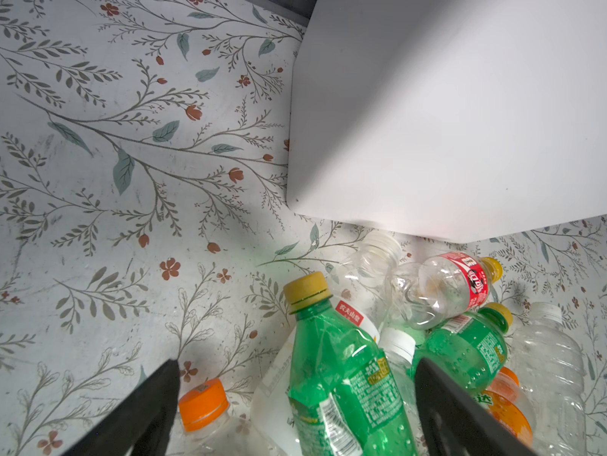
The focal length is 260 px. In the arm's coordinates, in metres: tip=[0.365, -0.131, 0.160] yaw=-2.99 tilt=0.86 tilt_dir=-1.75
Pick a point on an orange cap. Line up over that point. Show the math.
Orange cap: at (203, 404)
Where the gripper would land: (235, 346)
Error right in the image ≈ -0.025 m
Error up in the image ≈ -0.030 m
Image right, in the arm's axes = (cos(yaw), sin(yaw)) = (cos(-2.99), sin(-2.99)) = (-0.989, -0.151)
Image up, in the arm's axes = (-sin(yaw), cos(yaw)) = (0.151, -0.989)
Move = error right × image right + error up × image up = -0.025 × (-0.989, -0.151) + (-0.030) × (0.151, -0.989) = (0.020, 0.033) m
Goal = tip + move = (0.365, -0.131) + (0.020, 0.033) = (0.385, -0.098) m
Distance to move = √(0.020² + 0.033²) = 0.039 m
Lined up before the move (within 0.02 m)? 0.039 ≥ 0.02, so no
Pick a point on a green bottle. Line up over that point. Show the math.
Green bottle: at (350, 417)
Where the gripper would land: (235, 346)
Error right in the image ≈ 0.056 m
Error up in the image ≈ -0.032 m
Image right, in the arm's axes = (cos(yaw), sin(yaw)) = (cos(-2.99), sin(-2.99)) = (-0.989, -0.151)
Image up, in the arm's axes = (-sin(yaw), cos(yaw)) = (0.151, -0.989)
Move = error right × image right + error up × image up = 0.056 × (-0.989, -0.151) + (-0.032) × (0.151, -0.989) = (-0.060, 0.023) m
Goal = tip + move = (0.365, -0.131) + (-0.060, 0.023) = (0.305, -0.108) m
Distance to move = √((-0.060)² + 0.023²) = 0.064 m
Lined up before the move (within 0.02 m)? 0.064 ≥ 0.02, so no
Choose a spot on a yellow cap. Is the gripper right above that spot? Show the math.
Yellow cap: at (307, 290)
Where the gripper would land: (235, 346)
Error right in the image ≈ 0.031 m
Error up in the image ≈ 0.036 m
Image right, in the arm's axes = (cos(yaw), sin(yaw)) = (cos(-2.99), sin(-2.99)) = (-0.989, -0.151)
Image up, in the arm's axes = (-sin(yaw), cos(yaw)) = (0.151, -0.989)
Move = error right × image right + error up × image up = 0.031 × (-0.989, -0.151) + 0.036 × (0.151, -0.989) = (-0.025, -0.040) m
Goal = tip + move = (0.365, -0.131) + (-0.025, -0.040) = (0.340, -0.171) m
Distance to move = √((-0.025)² + (-0.040)²) = 0.047 m
Lined up (within 0.02 m)? 0.047 ≥ 0.02, so no
